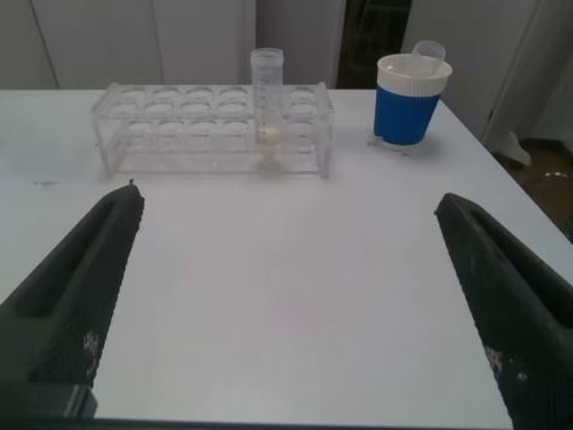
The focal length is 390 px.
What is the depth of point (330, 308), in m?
0.28
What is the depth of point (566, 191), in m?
1.54
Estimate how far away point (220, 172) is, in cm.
41.8
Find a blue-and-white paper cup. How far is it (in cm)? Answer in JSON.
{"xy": [407, 93], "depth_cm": 40.7}
